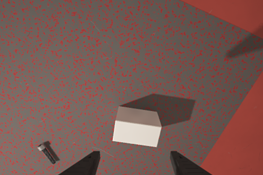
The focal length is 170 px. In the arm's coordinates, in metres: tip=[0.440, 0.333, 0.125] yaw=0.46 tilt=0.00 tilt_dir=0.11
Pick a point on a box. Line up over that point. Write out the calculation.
Box: at (137, 127)
Where the gripper would land: (134, 100)
Error right in the picture ≈ 0.003 m
Error up in the picture ≈ -0.021 m
Picture right, in the arm's axes = (cos(yaw), sin(yaw)) = (cos(0.46), sin(0.46)) = (0.896, 0.444)
Picture up, in the arm's axes = (-sin(yaw), cos(yaw)) = (-0.444, 0.896)
Move = error right × picture right + error up × picture up = 0.003 × (0.896, 0.444) + (-0.021) × (-0.444, 0.896) = (0.012, -0.017) m
Target = tip + move = (0.440, 0.333) + (0.012, -0.017) = (0.452, 0.316) m
Distance to move = √(0.012² + (-0.017)²) = 0.021 m
Already lined up (within 0.02 m)? 0.021 ≥ 0.02, so no
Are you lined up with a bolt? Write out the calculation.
Bolt: at (46, 153)
Where the gripper would land: (134, 100)
Error right in the picture ≈ -0.159 m
Error up in the picture ≈ -0.098 m
Picture right, in the arm's axes = (cos(yaw), sin(yaw)) = (cos(0.46), sin(0.46)) = (0.896, 0.444)
Picture up, in the arm's axes = (-sin(yaw), cos(yaw)) = (-0.444, 0.896)
Move = error right × picture right + error up × picture up = -0.159 × (0.896, 0.444) + (-0.098) × (-0.444, 0.896) = (-0.099, -0.158) m
Target = tip + move = (0.440, 0.333) + (-0.099, -0.158) = (0.341, 0.175) m
Distance to move = √((-0.099)² + (-0.158)²) = 0.186 m
Lined up (within 0.02 m)? 0.186 ≥ 0.02, so no
